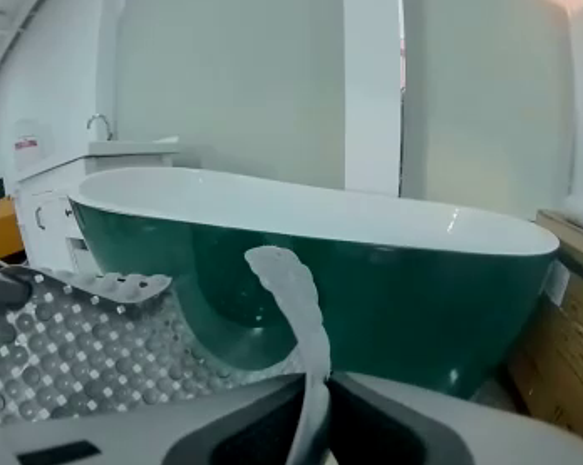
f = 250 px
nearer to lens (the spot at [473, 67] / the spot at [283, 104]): The spot at [473, 67].
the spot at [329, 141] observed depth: 111.5 cm.
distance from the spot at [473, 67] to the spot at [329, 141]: 70.4 cm.
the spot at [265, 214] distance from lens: 100.9 cm.
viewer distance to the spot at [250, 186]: 105.7 cm.
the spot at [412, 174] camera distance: 101.0 cm.
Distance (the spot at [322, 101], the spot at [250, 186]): 50.5 cm.
